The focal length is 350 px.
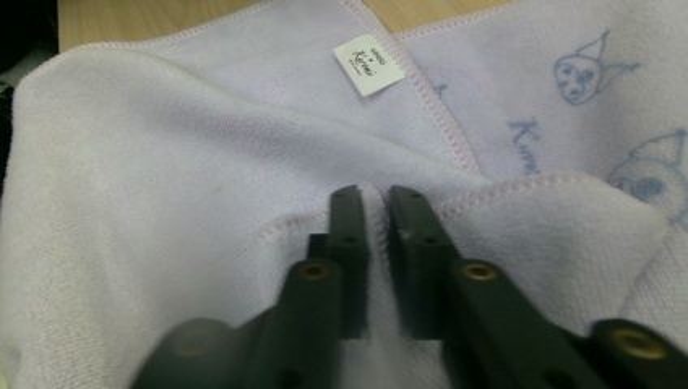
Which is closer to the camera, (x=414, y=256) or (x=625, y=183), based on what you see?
(x=414, y=256)

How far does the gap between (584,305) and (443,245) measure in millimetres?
46

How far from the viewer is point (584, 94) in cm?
13.9

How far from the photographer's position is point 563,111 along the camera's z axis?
0.460 ft

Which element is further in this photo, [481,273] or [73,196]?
[73,196]

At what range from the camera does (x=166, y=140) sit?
0.153 meters

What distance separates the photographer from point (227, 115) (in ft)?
0.464

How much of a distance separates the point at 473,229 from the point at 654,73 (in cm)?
8.7

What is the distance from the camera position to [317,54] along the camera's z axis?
168 mm

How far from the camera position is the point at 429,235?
0.263ft

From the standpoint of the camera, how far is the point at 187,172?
143 millimetres

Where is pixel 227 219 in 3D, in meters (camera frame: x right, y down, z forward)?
(-0.042, 0.009, 0.129)

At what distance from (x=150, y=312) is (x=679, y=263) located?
0.515ft

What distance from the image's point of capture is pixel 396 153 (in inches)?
4.80

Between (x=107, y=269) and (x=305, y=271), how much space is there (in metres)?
0.093

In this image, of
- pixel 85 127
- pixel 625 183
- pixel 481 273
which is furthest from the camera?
pixel 85 127

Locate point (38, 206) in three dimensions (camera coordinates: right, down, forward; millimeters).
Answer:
(-117, 5, 134)
